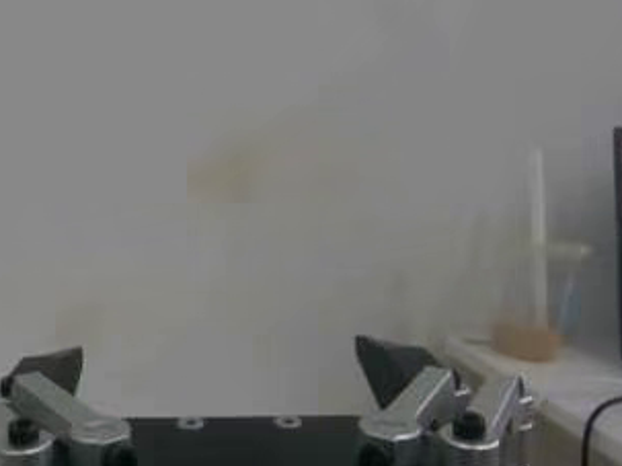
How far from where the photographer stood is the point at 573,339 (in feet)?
2.851

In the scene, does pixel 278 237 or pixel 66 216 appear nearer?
pixel 66 216

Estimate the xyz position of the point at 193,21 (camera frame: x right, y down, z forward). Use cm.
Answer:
(-12.5, -22.6, 70.4)

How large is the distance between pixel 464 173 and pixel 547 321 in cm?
18.6

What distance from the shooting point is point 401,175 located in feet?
2.632

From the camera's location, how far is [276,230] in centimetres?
76.1

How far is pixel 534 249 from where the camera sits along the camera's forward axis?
2.516 ft

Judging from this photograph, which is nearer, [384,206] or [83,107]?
[83,107]

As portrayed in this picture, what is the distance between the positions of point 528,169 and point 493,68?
0.132 meters

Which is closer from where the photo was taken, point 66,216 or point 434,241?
point 66,216

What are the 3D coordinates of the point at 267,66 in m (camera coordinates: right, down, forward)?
(-0.048, -0.182, 0.736)

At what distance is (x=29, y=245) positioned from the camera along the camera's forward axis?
673mm

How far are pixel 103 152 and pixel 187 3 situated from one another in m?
0.183

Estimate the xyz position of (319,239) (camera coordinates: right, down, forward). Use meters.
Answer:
(0.006, 0.006, 0.779)

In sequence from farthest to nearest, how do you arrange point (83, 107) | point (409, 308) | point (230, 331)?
point (409, 308)
point (230, 331)
point (83, 107)

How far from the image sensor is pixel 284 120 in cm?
74.9

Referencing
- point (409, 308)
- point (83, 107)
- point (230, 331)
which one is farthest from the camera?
point (409, 308)

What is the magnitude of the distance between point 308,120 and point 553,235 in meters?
0.337

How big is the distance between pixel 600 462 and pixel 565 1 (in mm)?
527

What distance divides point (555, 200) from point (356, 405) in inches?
13.50

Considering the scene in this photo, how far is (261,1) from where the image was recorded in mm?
725

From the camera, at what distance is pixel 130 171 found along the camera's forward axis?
70.0cm

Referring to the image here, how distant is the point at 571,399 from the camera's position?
649 mm
